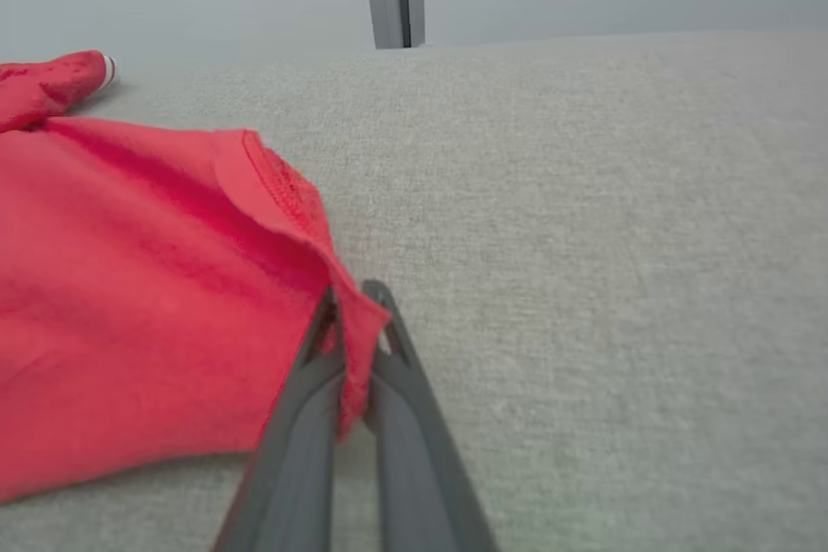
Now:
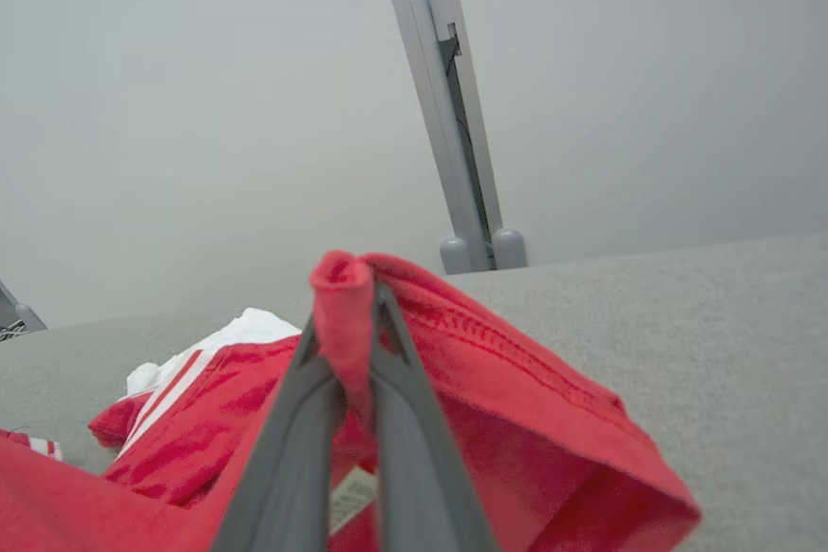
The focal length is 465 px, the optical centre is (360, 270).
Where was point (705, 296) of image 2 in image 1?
[611, 55]
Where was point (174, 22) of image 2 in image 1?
out of view
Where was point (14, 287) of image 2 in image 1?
out of view
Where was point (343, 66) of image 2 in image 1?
out of view
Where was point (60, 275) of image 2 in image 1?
out of view
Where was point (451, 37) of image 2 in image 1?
out of view
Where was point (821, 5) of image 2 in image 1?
out of view
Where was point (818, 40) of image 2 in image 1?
out of view
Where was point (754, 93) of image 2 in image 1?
out of view
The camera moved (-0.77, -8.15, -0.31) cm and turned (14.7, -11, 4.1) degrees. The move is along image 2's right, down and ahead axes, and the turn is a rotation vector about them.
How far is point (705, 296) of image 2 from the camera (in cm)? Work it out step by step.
Match in image 1: (611, 55)
Lens distortion: small
Corrected for the turn = (611, 55) rotated by (-14.7, 11, -4.1) degrees = (697, 149)
Disparity in y = 149 - 296 = -147 px
Pixels from centre = 149 - 270 = -121 px
Depth = (focal length * move down - pixels from centre * move ahead) / disparity = (465 * (-8.15) - (-121) * (-0.31)) / (-147) = (-3789.75 - 37.51) / (-147) = -3827.26 / (-147) = 26.0 cm
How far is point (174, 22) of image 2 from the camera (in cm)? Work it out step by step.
Match in image 1: out of view, so can't triangulate
Depth by eye ~ 56.2 cm
